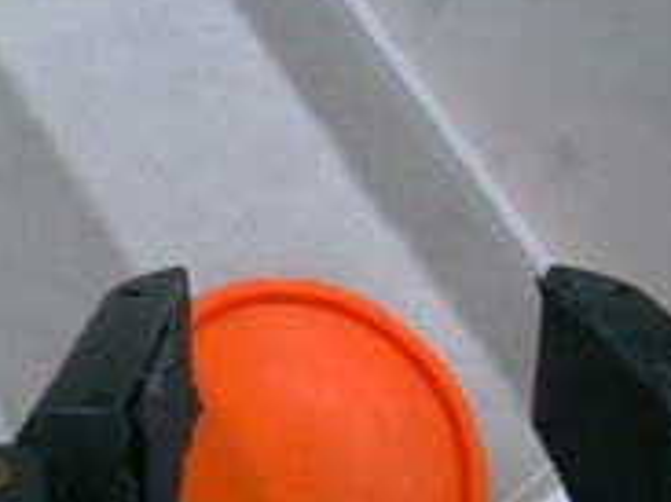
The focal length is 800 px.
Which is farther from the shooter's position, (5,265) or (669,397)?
(5,265)

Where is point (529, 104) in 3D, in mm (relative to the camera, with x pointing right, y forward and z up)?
(90, 377, 68)

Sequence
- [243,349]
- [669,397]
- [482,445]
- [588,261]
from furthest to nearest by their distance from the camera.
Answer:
[588,261] > [482,445] > [243,349] > [669,397]

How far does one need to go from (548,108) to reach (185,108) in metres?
0.169

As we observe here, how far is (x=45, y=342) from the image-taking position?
1.047 ft

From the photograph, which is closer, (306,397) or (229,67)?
(306,397)

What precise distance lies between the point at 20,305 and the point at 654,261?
27.2 centimetres

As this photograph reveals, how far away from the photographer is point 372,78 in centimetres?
41.8

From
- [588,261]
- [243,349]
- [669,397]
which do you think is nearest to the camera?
[669,397]

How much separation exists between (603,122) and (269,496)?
20.9 cm

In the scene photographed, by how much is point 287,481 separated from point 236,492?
0.021 m

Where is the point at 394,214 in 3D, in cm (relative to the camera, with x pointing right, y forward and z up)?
(2.8, 39.1, 1.8)

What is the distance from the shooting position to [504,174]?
406 millimetres

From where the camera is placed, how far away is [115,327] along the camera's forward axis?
0.088 meters

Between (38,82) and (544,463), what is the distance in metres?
0.288

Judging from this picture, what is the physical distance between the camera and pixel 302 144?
392mm

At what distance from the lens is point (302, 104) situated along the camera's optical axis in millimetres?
400

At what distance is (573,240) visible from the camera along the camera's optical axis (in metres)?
0.388

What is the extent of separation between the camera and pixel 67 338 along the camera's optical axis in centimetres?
32.2

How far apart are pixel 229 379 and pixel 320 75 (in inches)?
6.95

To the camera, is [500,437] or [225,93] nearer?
[500,437]

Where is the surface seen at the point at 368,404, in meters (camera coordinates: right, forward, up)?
(0.013, 0.324, -0.063)

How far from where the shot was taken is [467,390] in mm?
365
